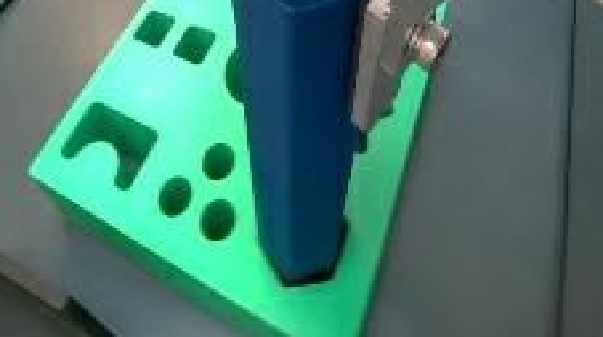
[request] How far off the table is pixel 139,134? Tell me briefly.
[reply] It's 1.5 inches up.
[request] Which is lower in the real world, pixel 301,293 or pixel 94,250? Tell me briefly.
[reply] Pixel 94,250 is lower.
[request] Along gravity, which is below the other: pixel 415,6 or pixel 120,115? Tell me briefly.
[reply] It's pixel 120,115.
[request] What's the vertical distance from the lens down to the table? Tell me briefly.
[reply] The camera is at 10.8 inches.
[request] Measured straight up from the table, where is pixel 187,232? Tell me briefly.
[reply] Its height is 1.9 inches.
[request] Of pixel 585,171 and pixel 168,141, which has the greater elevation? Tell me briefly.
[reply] Pixel 168,141 is higher.
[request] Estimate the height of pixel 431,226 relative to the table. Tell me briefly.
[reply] It's 0.0 inches up.
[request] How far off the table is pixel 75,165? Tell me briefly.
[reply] It's 1.9 inches up.
